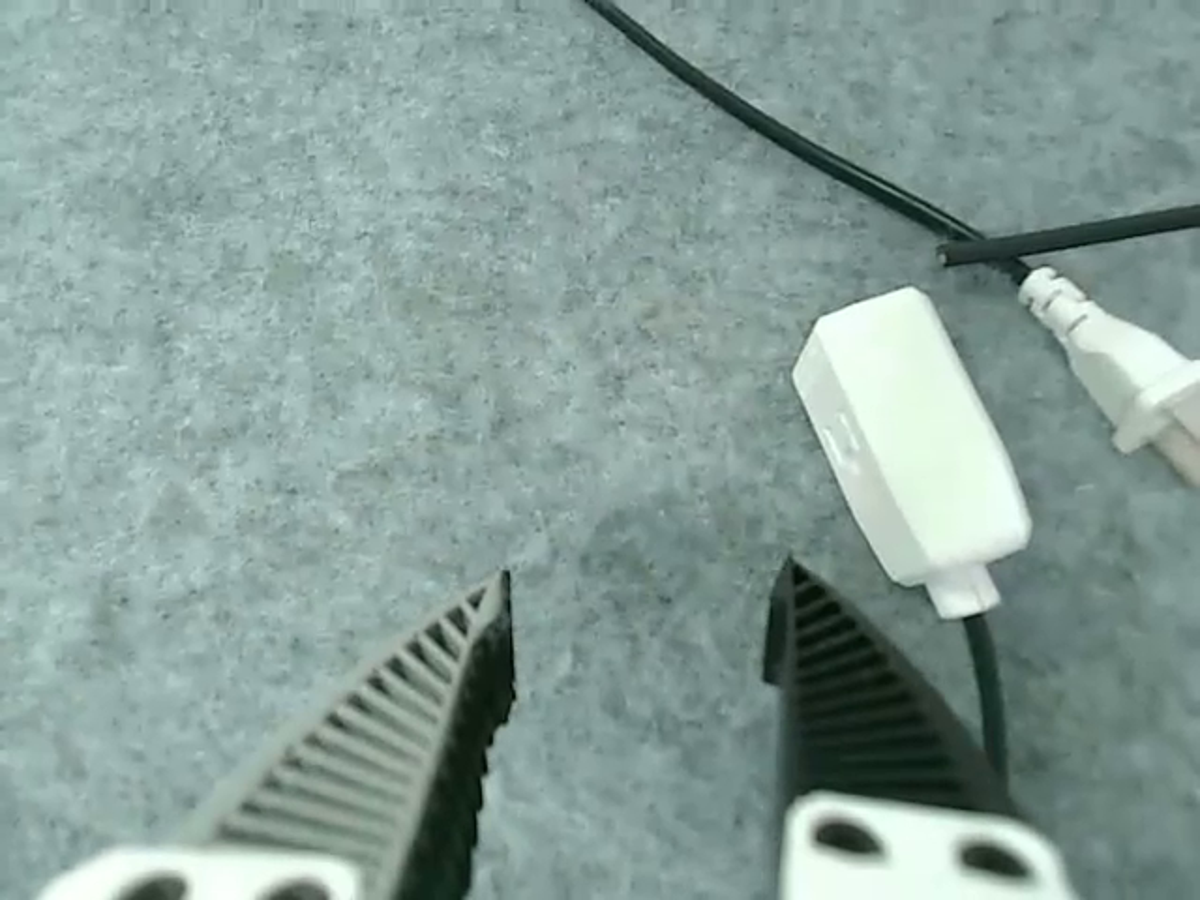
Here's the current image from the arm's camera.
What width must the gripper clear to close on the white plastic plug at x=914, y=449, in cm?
About 3.0 cm.

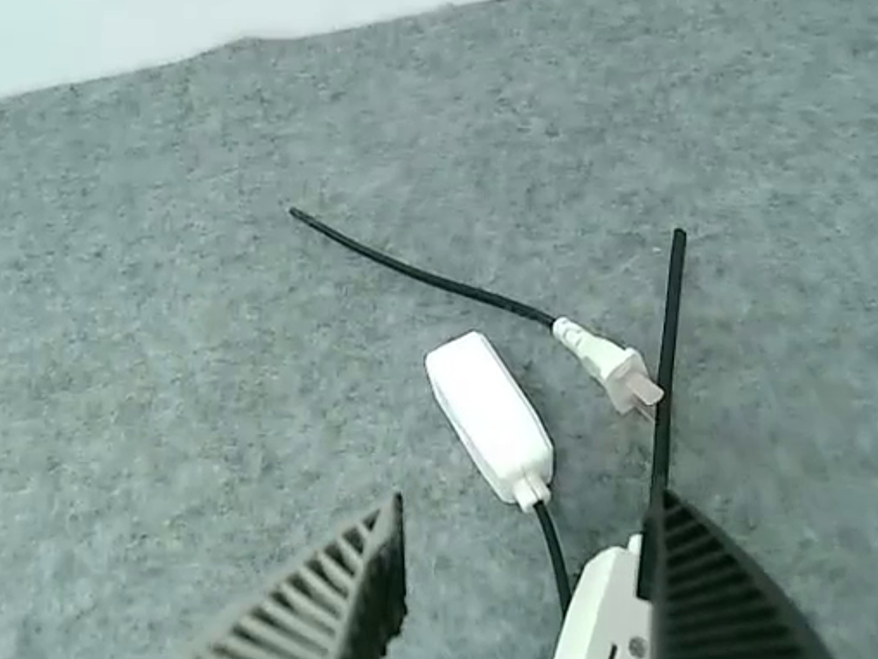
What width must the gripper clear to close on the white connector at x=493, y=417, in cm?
About 2.5 cm.

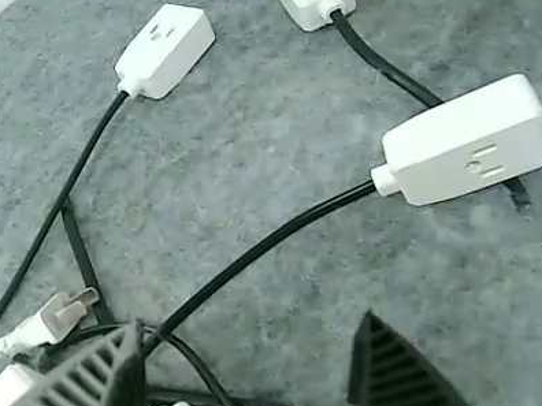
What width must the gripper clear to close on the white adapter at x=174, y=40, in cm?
About 3.1 cm.

